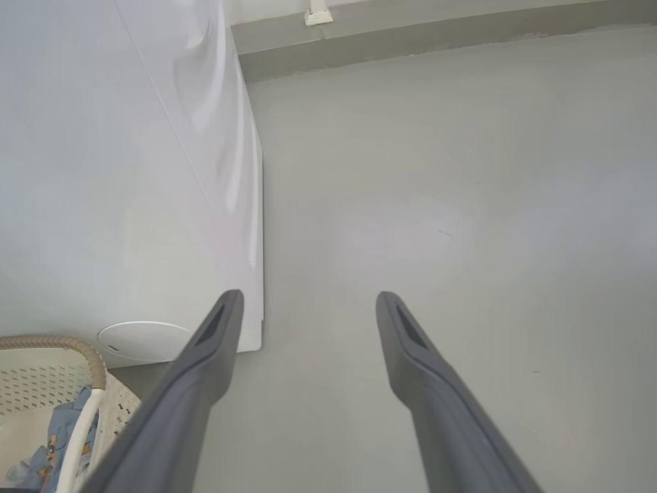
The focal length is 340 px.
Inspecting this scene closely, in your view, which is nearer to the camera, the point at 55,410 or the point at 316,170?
the point at 55,410

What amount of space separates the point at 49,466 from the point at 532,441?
0.513 meters

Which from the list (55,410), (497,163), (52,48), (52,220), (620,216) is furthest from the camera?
(497,163)

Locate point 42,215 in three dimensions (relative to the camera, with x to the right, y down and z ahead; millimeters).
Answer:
(-185, -21, 200)

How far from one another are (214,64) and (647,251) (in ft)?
1.982

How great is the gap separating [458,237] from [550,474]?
12.13 inches

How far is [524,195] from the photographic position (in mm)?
558

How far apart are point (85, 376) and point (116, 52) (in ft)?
1.094

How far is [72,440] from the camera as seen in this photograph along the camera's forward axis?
8.50 inches

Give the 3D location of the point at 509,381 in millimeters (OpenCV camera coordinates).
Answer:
(201, 151, 374)

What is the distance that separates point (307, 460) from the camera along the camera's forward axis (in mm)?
337

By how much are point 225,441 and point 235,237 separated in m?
0.234

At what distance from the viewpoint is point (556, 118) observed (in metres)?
0.682

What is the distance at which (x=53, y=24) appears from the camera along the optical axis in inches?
5.27

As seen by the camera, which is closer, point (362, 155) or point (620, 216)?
point (620, 216)

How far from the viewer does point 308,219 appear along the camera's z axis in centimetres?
57.1

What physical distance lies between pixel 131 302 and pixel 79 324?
0.070 metres

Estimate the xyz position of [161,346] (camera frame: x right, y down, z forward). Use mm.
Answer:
(-187, 112, 351)

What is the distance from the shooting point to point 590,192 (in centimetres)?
54.9

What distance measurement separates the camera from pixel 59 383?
1.124 ft

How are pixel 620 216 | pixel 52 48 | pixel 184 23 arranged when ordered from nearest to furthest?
1. pixel 52 48
2. pixel 184 23
3. pixel 620 216

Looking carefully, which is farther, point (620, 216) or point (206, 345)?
point (620, 216)

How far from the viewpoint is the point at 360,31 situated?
88.4 centimetres
